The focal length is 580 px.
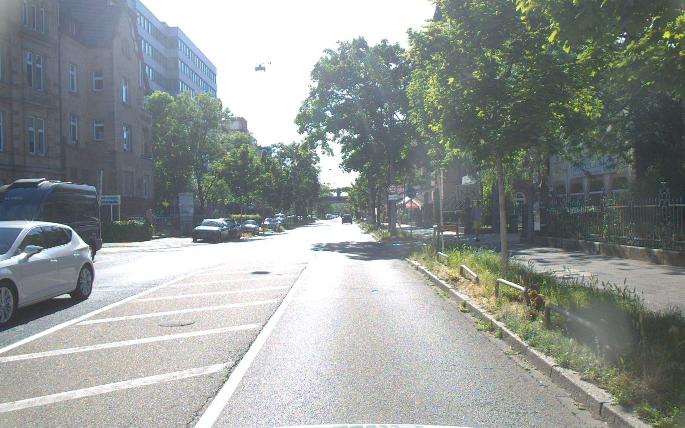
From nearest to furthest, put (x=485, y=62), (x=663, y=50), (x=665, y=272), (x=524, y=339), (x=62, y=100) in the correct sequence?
(x=663, y=50) → (x=524, y=339) → (x=485, y=62) → (x=665, y=272) → (x=62, y=100)

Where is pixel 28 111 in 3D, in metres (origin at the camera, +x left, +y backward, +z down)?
(19.73, -35.58, -5.85)

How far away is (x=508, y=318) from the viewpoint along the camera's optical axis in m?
7.38

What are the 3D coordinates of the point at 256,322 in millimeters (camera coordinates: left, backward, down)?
(1275, -7991, 1477)

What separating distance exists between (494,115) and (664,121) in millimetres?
10773

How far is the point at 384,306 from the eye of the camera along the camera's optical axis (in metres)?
9.15

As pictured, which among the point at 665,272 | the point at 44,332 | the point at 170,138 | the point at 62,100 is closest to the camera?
the point at 44,332

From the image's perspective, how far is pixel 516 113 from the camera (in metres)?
9.46

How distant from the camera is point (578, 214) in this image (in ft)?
69.4

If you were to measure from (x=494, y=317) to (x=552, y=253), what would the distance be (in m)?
9.62

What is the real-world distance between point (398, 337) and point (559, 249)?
12.1 meters

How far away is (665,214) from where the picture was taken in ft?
63.4

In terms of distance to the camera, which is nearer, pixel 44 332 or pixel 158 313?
pixel 44 332

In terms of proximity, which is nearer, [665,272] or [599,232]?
[665,272]

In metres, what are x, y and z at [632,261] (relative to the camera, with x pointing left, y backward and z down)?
(-6.56, -13.29, 1.12)

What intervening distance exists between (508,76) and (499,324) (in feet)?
13.2

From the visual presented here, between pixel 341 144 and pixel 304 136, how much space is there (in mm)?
2760

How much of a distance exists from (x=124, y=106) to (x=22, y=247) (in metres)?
39.1

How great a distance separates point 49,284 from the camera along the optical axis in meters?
9.32

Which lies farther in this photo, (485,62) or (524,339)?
(485,62)

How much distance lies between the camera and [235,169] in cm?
4910

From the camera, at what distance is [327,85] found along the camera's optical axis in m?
36.6

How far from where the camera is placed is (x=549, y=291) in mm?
8840
